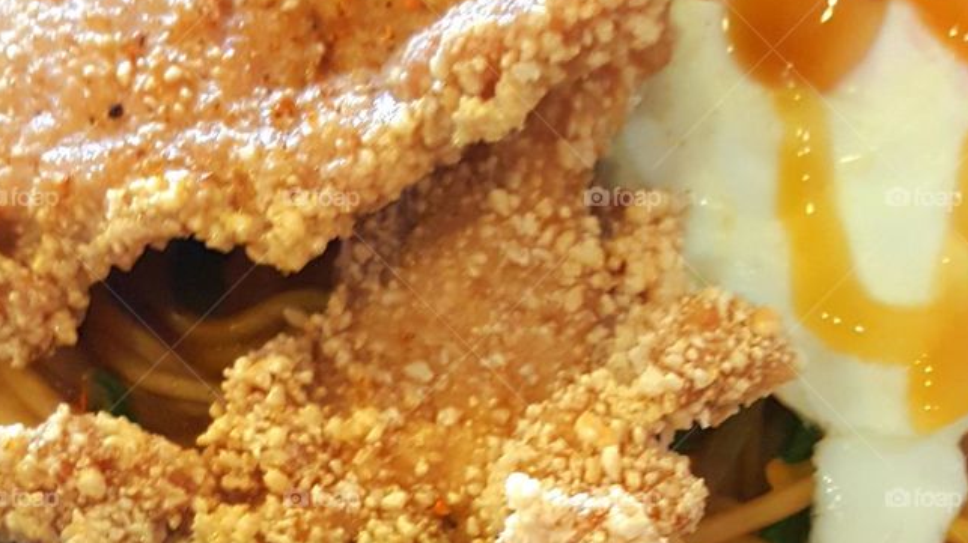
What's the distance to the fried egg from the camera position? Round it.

Looks like 25 cm.

